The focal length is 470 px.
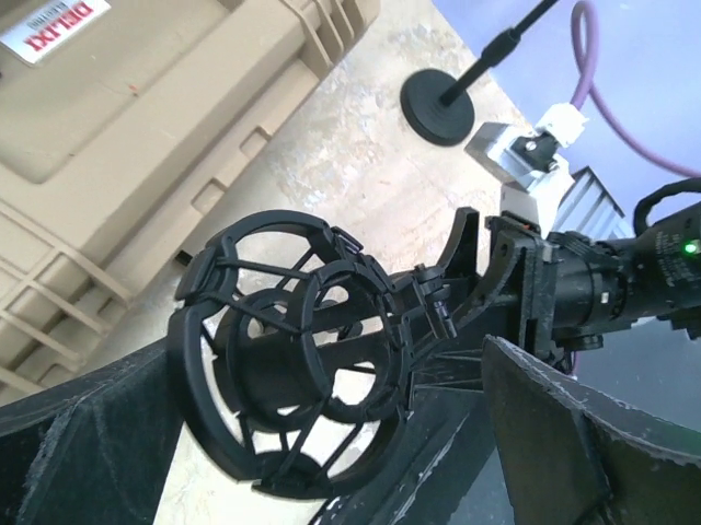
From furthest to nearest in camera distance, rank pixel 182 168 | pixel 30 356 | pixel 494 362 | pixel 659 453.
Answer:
pixel 182 168 → pixel 30 356 → pixel 494 362 → pixel 659 453

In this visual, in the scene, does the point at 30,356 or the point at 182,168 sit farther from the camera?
the point at 182,168

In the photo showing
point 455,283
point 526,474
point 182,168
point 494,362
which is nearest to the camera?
point 526,474

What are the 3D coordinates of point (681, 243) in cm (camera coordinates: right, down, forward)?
(18.4, -1.1, 25.4)

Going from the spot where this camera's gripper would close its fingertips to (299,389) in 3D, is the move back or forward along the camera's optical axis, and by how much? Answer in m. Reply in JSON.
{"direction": "back", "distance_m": 0.028}

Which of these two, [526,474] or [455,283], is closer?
[526,474]

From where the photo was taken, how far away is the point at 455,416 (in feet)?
1.679

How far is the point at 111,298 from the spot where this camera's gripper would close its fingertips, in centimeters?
15.2

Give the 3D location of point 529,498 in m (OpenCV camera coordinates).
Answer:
(0.040, 0.053, 0.103)

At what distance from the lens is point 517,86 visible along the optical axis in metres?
0.707

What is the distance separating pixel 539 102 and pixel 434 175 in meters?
0.243

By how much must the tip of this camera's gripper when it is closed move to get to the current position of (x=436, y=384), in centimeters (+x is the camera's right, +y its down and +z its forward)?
(5.8, 5.1, 14.5)

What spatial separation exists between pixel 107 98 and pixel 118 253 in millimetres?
85

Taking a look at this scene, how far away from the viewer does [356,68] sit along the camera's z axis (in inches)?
23.48

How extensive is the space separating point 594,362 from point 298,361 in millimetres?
617

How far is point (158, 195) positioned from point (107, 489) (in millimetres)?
182

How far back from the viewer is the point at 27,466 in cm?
7.2

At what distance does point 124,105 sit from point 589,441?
0.890 ft

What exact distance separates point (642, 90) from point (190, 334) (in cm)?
69.4

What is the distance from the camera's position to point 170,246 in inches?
10.42

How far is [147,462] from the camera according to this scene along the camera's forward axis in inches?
4.44

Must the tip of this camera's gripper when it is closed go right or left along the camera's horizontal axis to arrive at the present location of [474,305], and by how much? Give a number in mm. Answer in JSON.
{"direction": "right", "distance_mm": 76}

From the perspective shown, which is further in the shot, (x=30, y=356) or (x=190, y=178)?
(x=190, y=178)

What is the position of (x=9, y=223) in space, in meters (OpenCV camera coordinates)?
(-0.149, -0.017, 0.208)

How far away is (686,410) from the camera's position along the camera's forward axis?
2.189 feet

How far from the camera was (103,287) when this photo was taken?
234mm

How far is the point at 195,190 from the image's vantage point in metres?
0.276
